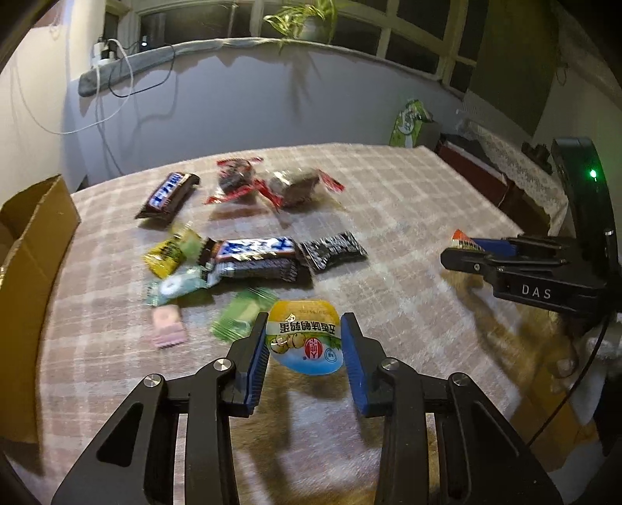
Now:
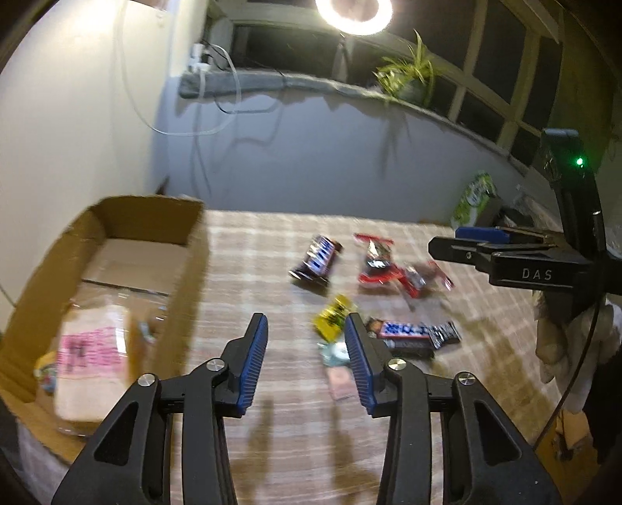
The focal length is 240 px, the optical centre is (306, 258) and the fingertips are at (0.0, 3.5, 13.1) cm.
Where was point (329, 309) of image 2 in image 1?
[164, 242]
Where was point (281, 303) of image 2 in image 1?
[124, 248]
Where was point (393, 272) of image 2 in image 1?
[251, 186]
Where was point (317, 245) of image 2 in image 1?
[165, 181]
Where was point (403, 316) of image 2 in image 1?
[269, 234]
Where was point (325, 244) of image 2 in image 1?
[174, 178]
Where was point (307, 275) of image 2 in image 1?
[150, 213]
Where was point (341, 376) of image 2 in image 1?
[165, 317]
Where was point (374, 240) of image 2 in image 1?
[234, 161]
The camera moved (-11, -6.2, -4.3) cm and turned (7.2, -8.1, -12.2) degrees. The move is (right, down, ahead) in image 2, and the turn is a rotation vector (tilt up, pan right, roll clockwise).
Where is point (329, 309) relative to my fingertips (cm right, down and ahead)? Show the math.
Match in image 1: (164, 242)
Lens distortion: too large to triangulate
Estimated depth ≈ 23.0 cm
Right of the camera = (x − centre x) × depth / focal length = (329 − 306) × 23.0 / 240 = 2.2 cm
Down from the camera = (y − centre y) × depth / focal length = (309 − 258) × 23.0 / 240 = 4.9 cm
Offset = (right, down, depth) − fingertips = (2.2, 4.9, 23.0) − (0.0, 3.5, 13.1) = (2.2, 1.4, 9.9) cm
Would the fingertips close on that exact spot? no
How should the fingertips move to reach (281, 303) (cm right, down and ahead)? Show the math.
Match in image 1: (124, 248)
Lens distortion: too large to triangulate
Estimated depth ≈ 23.5 cm
Right of the camera ≈ -2.6 cm
Down from the camera ≈ 4.5 cm
Offset = (right, down, depth) − fingertips = (-2.6, 4.5, 23.5) − (0.0, 3.5, 13.1) = (-2.6, 1.0, 10.4) cm
Would the fingertips close on that exact spot? no
